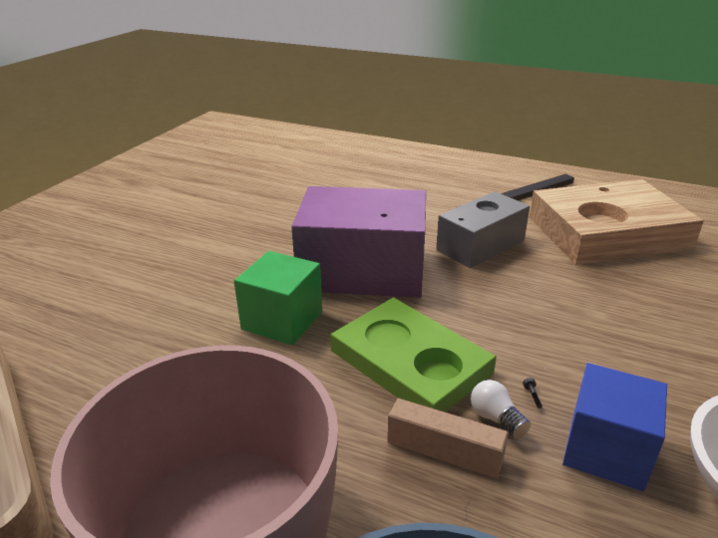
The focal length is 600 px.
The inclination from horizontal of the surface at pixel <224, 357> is 88 degrees.
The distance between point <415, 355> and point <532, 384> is 7cm.
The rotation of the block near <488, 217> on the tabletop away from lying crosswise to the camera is 39 degrees.
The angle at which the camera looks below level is 33 degrees.
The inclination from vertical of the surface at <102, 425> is 4 degrees.
